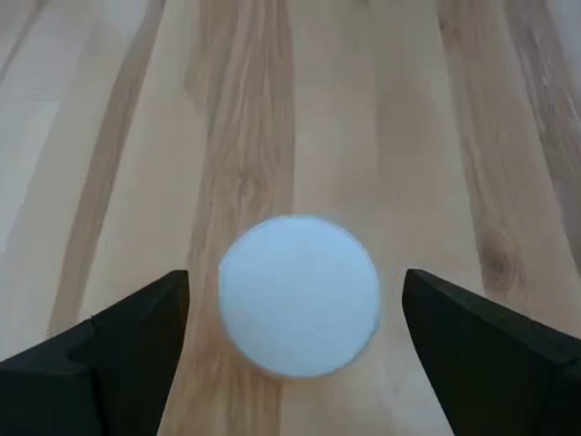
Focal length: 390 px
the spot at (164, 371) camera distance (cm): 8.5
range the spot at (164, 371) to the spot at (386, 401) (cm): 10.7
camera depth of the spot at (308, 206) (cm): 19.6
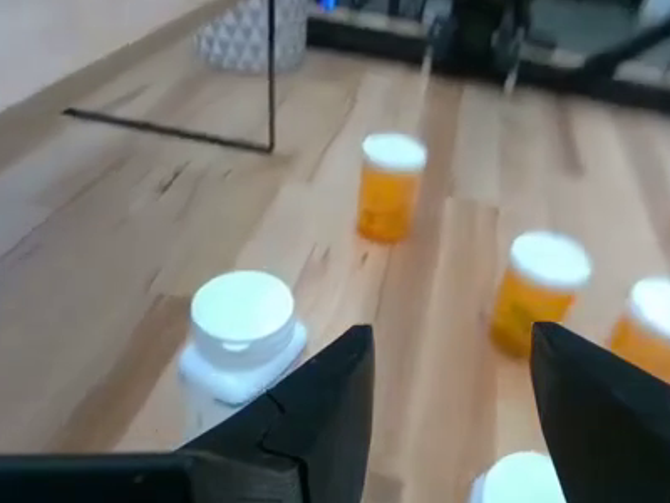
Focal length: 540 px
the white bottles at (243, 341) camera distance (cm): 20.4
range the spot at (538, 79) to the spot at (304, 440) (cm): 70.3
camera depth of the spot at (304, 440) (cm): 6.3
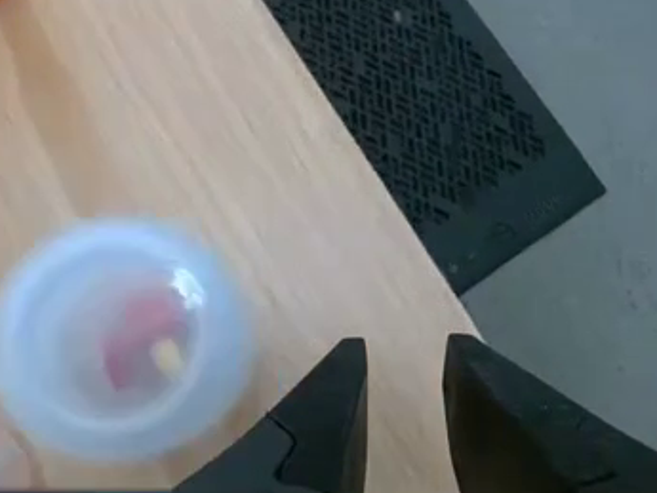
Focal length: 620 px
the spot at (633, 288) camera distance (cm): 117.4
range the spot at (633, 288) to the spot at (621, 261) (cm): 5.6
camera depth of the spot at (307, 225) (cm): 14.9
